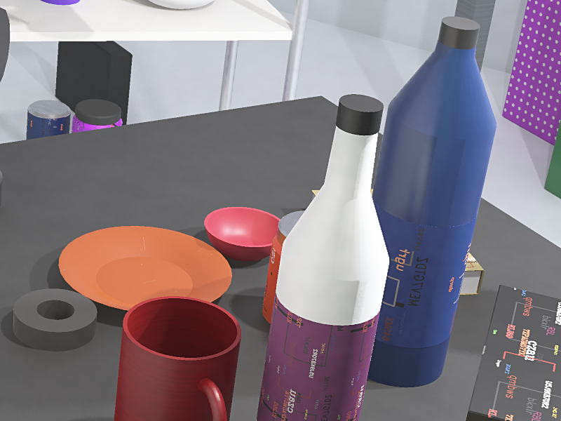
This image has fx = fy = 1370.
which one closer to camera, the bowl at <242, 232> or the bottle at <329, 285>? bottle
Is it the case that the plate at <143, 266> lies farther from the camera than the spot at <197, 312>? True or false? True
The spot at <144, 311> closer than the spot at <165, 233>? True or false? True
